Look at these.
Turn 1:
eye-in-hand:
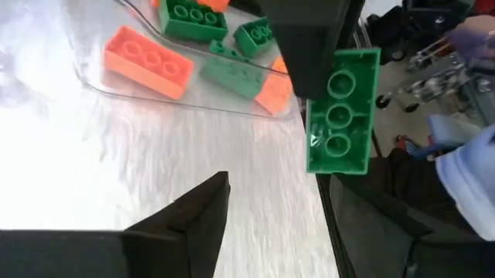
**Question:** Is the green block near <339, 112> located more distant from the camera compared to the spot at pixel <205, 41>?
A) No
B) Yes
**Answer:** A) No

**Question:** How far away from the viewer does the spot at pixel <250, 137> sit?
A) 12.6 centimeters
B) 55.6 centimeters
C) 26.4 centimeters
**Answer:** C) 26.4 centimeters

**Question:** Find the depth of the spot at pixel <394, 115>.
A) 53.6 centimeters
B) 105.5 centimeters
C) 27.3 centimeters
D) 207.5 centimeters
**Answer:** D) 207.5 centimeters

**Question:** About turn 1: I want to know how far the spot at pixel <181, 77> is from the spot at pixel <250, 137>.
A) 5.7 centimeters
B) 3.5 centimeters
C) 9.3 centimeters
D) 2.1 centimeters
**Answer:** C) 9.3 centimeters

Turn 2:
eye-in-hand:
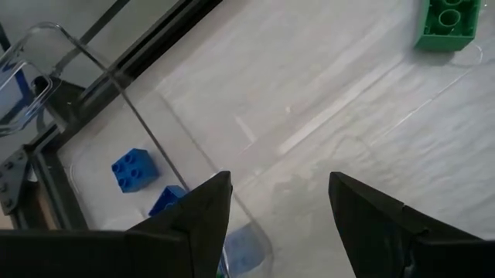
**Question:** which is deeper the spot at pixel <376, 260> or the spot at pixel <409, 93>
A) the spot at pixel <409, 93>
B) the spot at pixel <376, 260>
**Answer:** A) the spot at pixel <409, 93>

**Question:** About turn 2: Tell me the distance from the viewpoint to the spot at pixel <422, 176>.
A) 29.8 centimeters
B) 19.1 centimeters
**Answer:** B) 19.1 centimeters

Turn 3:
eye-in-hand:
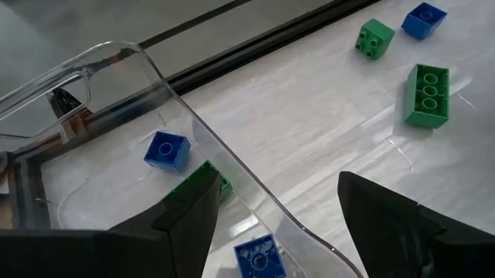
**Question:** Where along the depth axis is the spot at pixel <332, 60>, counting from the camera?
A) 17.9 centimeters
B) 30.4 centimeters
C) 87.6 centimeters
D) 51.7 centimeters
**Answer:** B) 30.4 centimeters

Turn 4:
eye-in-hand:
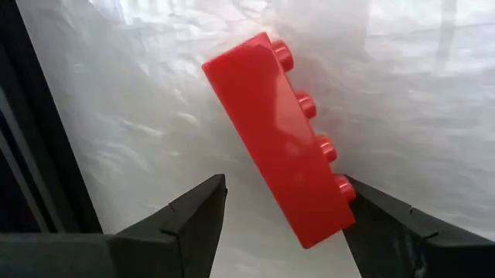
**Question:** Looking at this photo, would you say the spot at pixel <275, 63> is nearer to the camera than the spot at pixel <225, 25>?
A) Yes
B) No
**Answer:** A) Yes

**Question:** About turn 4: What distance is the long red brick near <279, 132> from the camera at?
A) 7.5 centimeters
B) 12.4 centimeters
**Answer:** A) 7.5 centimeters

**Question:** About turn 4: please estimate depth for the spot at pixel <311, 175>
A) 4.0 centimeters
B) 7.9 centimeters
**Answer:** B) 7.9 centimeters

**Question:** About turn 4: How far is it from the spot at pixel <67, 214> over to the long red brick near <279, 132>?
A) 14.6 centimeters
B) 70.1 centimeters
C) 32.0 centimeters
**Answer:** A) 14.6 centimeters

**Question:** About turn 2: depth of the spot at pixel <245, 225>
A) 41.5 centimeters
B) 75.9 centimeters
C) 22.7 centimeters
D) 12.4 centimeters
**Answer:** C) 22.7 centimeters

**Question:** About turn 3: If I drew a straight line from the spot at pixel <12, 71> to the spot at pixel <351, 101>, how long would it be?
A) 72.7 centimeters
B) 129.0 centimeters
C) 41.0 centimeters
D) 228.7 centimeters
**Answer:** D) 228.7 centimeters

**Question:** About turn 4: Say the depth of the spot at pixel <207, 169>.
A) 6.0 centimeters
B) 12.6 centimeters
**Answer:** B) 12.6 centimeters

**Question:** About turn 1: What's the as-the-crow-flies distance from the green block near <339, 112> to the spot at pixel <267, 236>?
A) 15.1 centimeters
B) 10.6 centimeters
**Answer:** A) 15.1 centimeters

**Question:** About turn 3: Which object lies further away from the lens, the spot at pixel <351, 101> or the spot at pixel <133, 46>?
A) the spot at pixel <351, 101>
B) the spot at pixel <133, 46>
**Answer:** A) the spot at pixel <351, 101>

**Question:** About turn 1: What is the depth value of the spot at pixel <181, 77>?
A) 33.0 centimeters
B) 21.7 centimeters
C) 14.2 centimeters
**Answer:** B) 21.7 centimeters

